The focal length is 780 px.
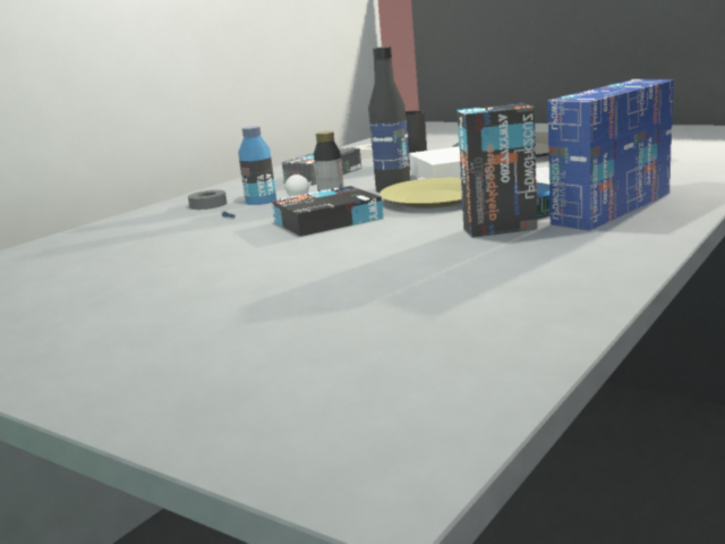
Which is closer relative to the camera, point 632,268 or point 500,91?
point 632,268

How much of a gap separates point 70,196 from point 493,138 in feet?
2.60

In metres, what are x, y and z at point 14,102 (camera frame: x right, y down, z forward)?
(-0.560, -0.273, 1.287)

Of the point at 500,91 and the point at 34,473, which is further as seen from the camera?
the point at 500,91

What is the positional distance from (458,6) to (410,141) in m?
0.61

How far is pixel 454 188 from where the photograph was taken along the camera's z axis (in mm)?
1249

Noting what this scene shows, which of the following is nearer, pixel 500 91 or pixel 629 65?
pixel 629 65

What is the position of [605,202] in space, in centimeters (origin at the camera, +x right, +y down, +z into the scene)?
(31.5, -9.0, 99.7)

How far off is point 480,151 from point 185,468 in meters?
0.58

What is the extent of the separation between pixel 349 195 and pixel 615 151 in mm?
381

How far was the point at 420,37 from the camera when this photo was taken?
1969mm

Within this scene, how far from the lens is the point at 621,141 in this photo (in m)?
1.00

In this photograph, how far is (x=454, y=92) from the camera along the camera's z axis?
195.9 centimetres

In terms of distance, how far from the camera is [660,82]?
105.4 cm

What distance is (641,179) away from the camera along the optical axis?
1054mm

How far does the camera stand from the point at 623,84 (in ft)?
3.50

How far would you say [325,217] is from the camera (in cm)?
109.2

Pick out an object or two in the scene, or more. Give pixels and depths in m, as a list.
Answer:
- bottle (387,125): 1.248 m
- box (326,210): 1.090 m
